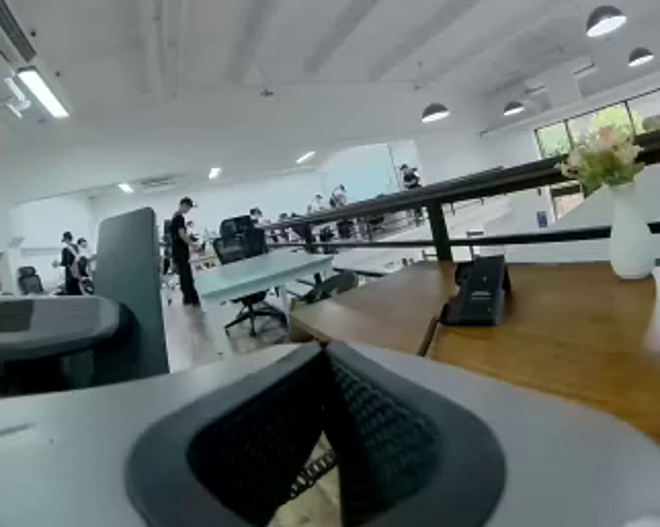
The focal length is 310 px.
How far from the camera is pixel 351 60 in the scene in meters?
4.713

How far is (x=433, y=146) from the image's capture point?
582.8 cm

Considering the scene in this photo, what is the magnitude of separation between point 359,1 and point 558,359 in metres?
4.772

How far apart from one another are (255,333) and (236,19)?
3982 millimetres

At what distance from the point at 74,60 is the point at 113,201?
2765 mm

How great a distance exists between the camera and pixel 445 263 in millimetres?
1190

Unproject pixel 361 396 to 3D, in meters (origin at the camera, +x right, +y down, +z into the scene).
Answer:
(0.010, 0.041, 0.094)

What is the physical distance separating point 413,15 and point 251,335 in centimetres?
502.0

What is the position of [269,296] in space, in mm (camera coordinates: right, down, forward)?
(-780, 435, 4037)

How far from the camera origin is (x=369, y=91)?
550.6cm

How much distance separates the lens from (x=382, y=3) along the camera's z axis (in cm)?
332.8

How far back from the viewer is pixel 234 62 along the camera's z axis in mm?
4171

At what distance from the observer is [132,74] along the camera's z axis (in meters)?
3.580

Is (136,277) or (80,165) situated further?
(80,165)

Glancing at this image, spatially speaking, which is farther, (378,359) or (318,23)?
(318,23)

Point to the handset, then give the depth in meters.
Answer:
(478, 294), 0.679 meters

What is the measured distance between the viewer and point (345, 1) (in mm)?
3299
